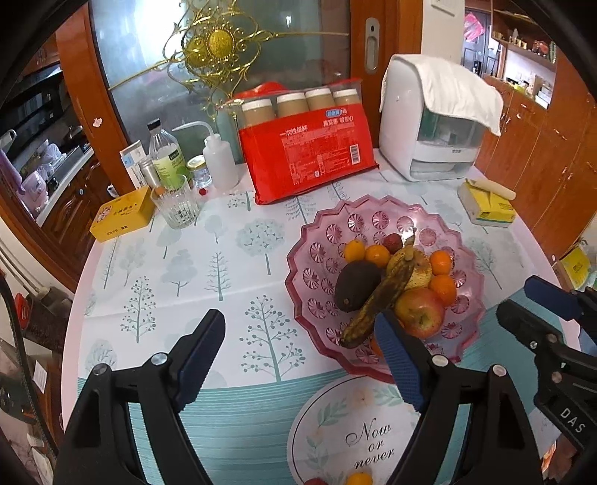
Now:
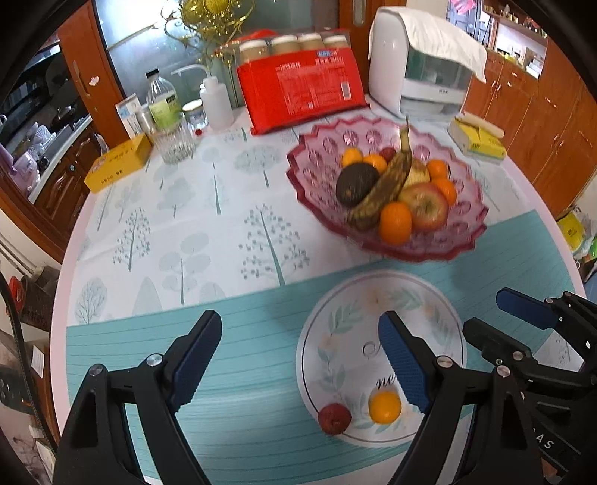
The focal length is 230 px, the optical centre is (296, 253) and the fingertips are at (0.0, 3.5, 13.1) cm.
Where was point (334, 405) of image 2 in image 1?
[317, 479]
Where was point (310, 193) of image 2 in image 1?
[307, 303]
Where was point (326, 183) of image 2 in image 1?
[326, 280]
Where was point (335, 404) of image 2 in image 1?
[318, 478]
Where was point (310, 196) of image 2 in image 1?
[308, 309]
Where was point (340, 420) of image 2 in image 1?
out of view
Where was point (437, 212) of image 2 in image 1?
[432, 323]
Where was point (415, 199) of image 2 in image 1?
[410, 312]
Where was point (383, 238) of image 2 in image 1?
[374, 349]
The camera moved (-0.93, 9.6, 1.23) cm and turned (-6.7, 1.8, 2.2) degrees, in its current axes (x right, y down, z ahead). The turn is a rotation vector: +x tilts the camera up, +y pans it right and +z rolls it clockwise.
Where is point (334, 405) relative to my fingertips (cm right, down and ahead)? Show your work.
Same point in image 1: (317, 479)
Lens distortion: too large to triangulate
Estimated depth ≈ 18.0 cm
Right of the camera ≈ 3.6 cm
Down from the camera ≈ 14.4 cm
Offset = (right, down, depth) - fingertips = (3.6, 14.4, 18.0) - (0.0, 3.5, 13.1) = (3.6, 10.9, 4.9) cm
Between the fingers? no
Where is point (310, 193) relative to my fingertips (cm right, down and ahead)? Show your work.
Same point in image 1: (307, 303)
Lens distortion: small
Without the rotation = (307, 303) rotated by (6.7, -1.8, -2.2) degrees = (301, 275)
Parallax in y = 275 - 193 = 82 px
Pixels from centre = 275 - 253 = 22 px
Depth = (focal length * move down - pixels from centre * move ahead) / parallax = (230 * 9.6 - 22 * 1.23) / 82 = (2208 - 27.06) / 82 = 2180.94 / 82 = 26.6 cm
Right of the camera ≈ 1.6 cm
Down from the camera ≈ -7.1 cm
Offset = (right, down, depth) - fingertips = (1.6, -7.1, 26.6) - (0.0, 3.5, 13.1) = (1.6, -10.6, 13.5) cm
Between the fingers? no
